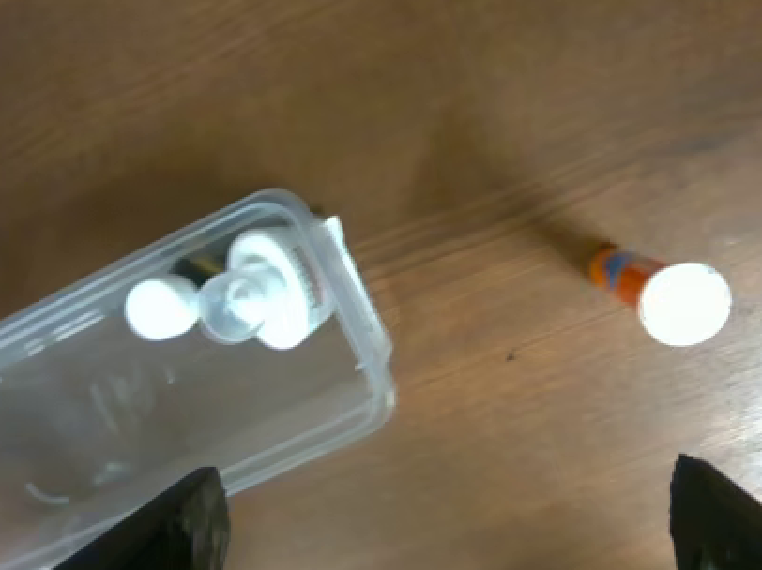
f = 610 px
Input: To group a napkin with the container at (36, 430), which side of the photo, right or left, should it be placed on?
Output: left
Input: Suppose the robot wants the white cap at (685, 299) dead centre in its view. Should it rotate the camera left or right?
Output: right
